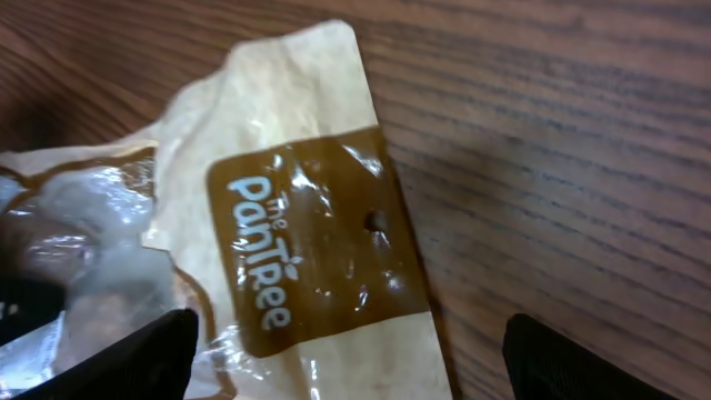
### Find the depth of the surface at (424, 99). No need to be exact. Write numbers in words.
fourteen centimetres

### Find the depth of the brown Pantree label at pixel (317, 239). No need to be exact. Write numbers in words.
thirteen centimetres

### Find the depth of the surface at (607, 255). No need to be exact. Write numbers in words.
twelve centimetres

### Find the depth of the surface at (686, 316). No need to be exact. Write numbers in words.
eleven centimetres

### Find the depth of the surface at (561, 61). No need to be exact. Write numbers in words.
twelve centimetres

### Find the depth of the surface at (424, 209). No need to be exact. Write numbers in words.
thirteen centimetres

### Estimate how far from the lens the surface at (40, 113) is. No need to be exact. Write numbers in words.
twenty centimetres

